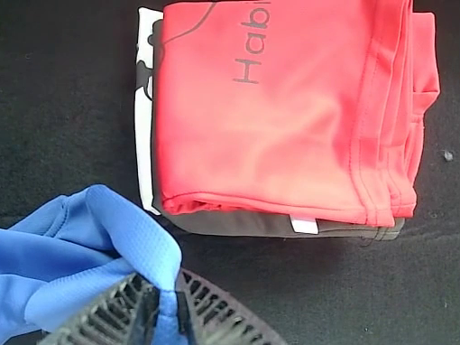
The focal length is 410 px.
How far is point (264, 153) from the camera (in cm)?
23.8
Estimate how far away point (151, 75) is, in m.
0.280
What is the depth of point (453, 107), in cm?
35.0
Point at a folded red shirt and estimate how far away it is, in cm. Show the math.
Pixel: (274, 118)
Edge pixels: (155, 113), (424, 113)
Size in pixels = 424 − 155 = 269 px
Real size ≈ 17.2 cm
Distance = focal length × real size / size in pixels = 410 × 17.2 / 269 = 26.2 cm
